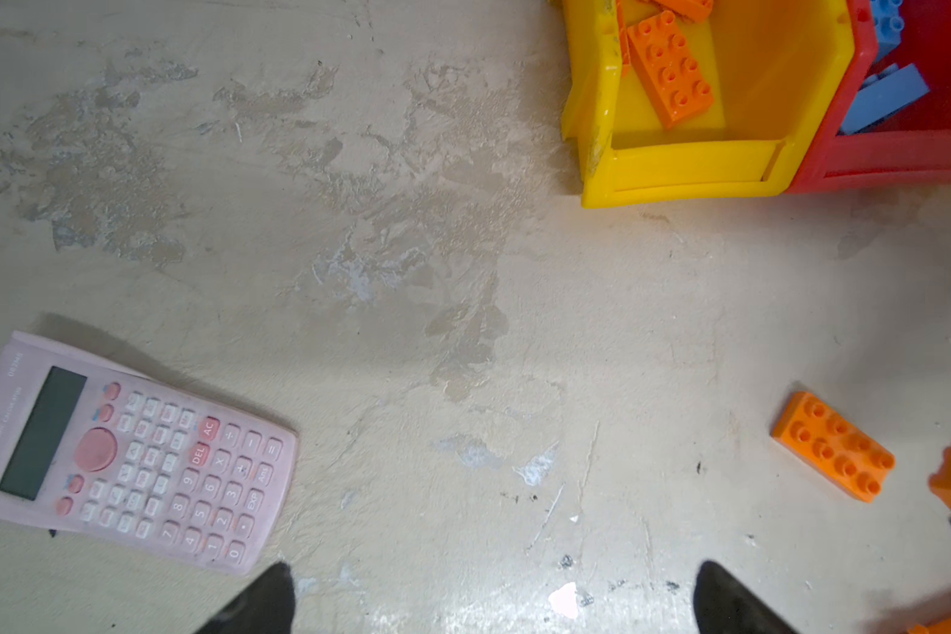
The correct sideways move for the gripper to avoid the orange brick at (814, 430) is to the left.
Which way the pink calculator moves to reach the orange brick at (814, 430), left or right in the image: right.
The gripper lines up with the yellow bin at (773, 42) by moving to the right.
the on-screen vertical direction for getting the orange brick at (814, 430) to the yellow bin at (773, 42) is up
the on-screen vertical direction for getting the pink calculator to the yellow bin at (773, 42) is up
